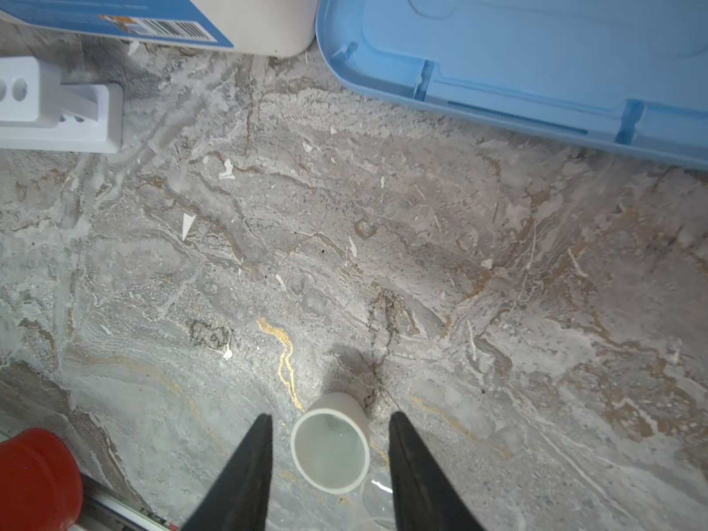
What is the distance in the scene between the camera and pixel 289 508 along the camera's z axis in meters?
0.211

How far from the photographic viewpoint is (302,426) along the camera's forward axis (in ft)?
0.560

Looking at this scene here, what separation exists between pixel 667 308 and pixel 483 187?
0.109 meters

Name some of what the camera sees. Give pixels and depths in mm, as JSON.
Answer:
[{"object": "tiny cup", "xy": [329, 448], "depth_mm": 186}]

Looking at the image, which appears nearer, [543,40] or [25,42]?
[543,40]

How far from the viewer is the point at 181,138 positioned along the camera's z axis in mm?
206

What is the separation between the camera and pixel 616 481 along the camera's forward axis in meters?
0.179

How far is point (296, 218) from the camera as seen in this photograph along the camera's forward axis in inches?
7.73

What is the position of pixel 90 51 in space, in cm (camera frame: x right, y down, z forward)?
(-20.6, -15.7, 21.2)

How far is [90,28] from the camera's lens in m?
0.185

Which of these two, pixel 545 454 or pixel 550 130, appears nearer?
pixel 550 130

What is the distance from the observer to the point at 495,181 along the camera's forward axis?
17.7 centimetres

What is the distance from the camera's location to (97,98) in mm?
201

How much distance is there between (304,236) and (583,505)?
220 mm

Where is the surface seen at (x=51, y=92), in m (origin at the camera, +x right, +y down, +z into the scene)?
(-0.194, -0.104, 0.172)

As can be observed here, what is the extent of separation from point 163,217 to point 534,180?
248 millimetres

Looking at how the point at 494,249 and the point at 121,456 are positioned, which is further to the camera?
the point at 121,456

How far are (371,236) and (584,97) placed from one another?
13.0cm
